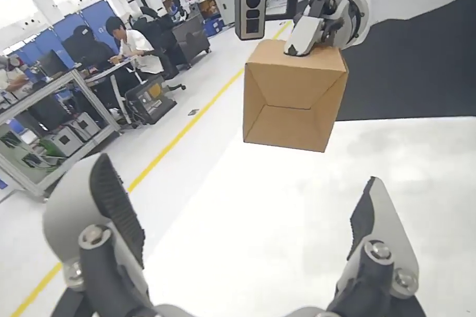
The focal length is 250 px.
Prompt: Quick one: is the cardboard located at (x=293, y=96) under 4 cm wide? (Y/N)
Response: N

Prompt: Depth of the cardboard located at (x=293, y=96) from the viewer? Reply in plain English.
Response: Around 22.0 cm.

